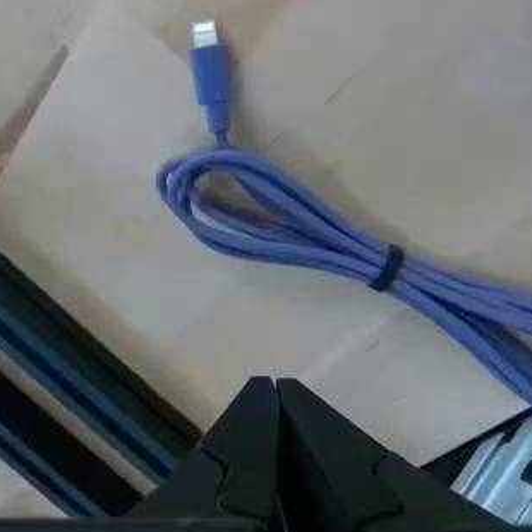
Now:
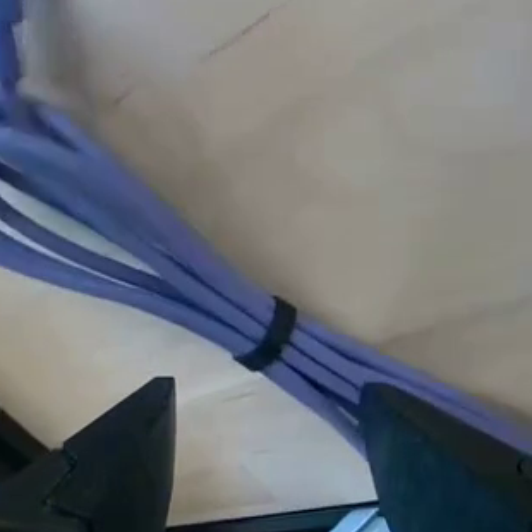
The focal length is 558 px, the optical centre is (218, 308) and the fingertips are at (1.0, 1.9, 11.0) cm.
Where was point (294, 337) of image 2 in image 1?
[407, 264]
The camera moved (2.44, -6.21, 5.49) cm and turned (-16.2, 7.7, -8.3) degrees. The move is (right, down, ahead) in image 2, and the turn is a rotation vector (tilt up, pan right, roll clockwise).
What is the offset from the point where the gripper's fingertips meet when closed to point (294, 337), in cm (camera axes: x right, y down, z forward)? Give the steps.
In image 1: (407, 264)
Lens distortion: small
Without the rotation = (407, 264) rotated by (16.2, -7.7, 8.3) degrees = (351, 126)
Parallax in y = 126 - 337 = -211 px
Pixels from centre = 126 - 308 = -182 px
Depth = (focal length × move down - pixels from centre × move ahead) / parallax = (558 × (-6.21) - (-182) × 5.49) / (-211) = (-3465.18 - (-999.18)) / (-211) = -2466 / (-211) = 11.7 cm
Right of the camera = (x - centre x) × depth / focal length = (294 - 218) × 11.7 / 558 = 1.6 cm
Down from the camera = (y - centre y) × depth / focal length = (337 - 308) × 11.7 / 558 = 0.6 cm
From the fingertips = (right, down, depth) - fingertips = (1.6, 0.6, 11.7) - (1.0, 1.9, 11.0) = (0.6, -1.3, 0.7) cm
Is that point where the fingertips would close? maybe
